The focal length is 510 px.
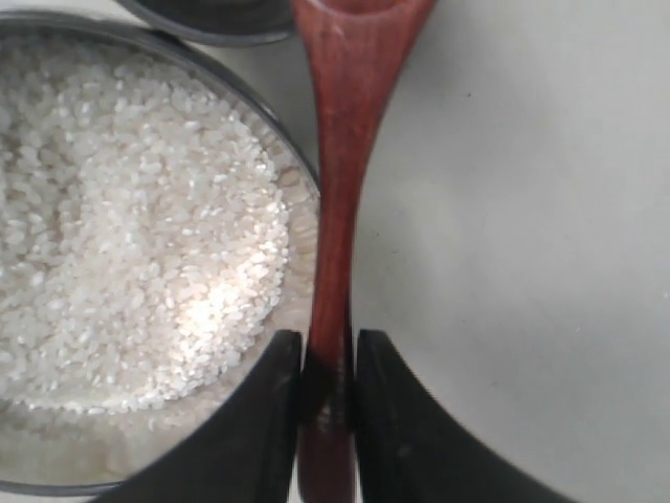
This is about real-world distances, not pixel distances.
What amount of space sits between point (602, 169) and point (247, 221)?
0.532 feet

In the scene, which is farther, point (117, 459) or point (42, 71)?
point (117, 459)

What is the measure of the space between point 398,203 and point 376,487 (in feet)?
0.468

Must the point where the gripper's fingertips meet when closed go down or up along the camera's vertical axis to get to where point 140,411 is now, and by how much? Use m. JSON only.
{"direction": "down", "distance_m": 0.032}

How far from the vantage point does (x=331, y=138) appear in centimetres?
9.2

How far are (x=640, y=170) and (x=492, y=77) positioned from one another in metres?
0.090

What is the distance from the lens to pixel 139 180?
0.154 metres

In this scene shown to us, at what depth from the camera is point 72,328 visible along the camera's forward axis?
16.4cm

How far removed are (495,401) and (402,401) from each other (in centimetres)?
22.0

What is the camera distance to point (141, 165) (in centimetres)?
15.2

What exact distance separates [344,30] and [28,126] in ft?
0.324

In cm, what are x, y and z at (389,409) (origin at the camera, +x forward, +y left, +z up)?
(8.3, -0.9, -2.9)

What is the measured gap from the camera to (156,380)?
0.176m

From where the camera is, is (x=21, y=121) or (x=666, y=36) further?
(x=666, y=36)

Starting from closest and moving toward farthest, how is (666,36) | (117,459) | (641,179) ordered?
(117,459)
(666,36)
(641,179)

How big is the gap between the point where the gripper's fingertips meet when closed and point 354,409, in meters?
0.013

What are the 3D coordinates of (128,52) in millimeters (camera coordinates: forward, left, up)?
(135, 53, 46)

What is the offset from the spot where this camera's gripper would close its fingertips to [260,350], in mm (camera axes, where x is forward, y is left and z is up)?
(65, 26, -11)

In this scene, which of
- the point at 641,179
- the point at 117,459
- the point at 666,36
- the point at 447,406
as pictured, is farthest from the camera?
the point at 447,406

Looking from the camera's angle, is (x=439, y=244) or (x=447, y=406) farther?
(x=447, y=406)

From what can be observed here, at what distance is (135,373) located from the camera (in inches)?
6.82

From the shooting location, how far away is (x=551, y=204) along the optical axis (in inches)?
9.18

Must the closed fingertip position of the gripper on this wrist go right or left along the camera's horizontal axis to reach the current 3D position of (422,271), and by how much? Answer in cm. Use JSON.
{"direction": "right", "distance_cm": 4.1}

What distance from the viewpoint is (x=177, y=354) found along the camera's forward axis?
175mm

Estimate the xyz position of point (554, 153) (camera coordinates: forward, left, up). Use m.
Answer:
(0.222, -0.094, 0.033)

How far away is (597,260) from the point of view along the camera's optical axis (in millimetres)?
253

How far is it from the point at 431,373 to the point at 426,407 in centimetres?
18.7
